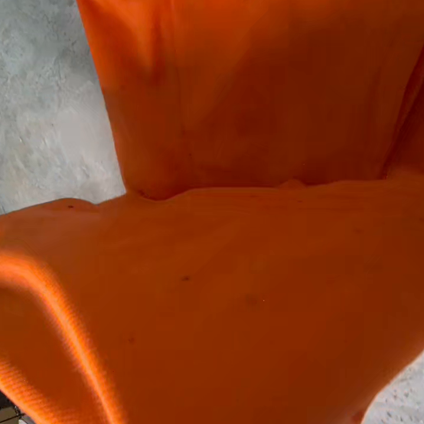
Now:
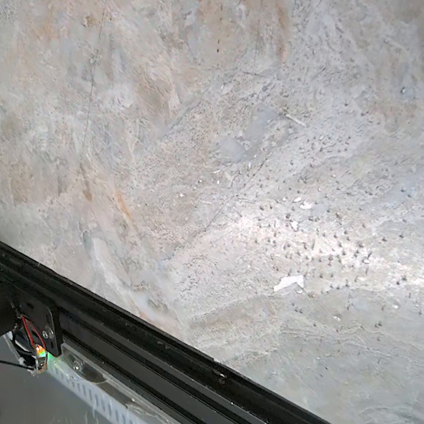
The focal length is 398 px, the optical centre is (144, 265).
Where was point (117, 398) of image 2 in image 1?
out of view
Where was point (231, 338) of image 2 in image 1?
out of view
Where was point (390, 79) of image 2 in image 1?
out of view
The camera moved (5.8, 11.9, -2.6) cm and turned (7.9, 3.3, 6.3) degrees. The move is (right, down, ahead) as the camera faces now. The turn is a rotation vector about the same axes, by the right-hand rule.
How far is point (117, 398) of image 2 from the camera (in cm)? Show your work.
Match in image 1: out of view, so can't triangulate
Estimated depth ≈ 41.0 cm
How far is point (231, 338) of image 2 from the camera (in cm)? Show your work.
Match in image 1: out of view, so can't triangulate
Estimated depth ≈ 28.4 cm
